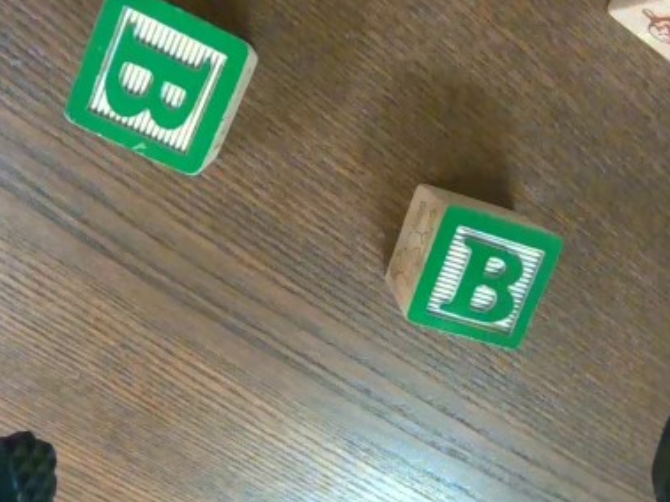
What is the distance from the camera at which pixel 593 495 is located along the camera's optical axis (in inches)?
7.49

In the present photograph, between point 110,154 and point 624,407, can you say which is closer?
point 110,154

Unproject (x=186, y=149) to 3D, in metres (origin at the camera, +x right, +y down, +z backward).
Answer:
(-0.032, -0.022, -0.123)

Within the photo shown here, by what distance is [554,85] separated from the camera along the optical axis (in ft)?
0.505

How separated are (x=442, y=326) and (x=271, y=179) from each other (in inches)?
2.35

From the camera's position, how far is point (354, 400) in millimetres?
174

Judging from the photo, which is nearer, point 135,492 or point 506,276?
point 506,276

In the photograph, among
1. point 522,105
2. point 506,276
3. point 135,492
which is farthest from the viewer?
point 135,492

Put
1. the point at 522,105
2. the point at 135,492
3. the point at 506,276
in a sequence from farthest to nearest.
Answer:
the point at 135,492, the point at 522,105, the point at 506,276

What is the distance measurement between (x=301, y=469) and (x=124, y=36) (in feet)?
0.435

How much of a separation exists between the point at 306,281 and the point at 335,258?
10mm

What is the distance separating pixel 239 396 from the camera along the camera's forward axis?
0.171 meters

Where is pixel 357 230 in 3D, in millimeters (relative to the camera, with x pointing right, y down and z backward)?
(6, -6, -161)

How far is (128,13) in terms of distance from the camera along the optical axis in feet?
0.376

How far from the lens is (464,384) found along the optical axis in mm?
175

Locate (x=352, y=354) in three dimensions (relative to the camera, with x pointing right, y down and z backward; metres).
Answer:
(0.005, 0.031, -0.170)

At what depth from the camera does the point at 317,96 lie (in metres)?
0.151

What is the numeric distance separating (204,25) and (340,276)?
3.00 inches

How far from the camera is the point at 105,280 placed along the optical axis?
6.26 inches

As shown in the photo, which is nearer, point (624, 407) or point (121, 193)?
point (121, 193)

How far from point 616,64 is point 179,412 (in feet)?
0.518

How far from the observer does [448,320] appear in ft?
0.448
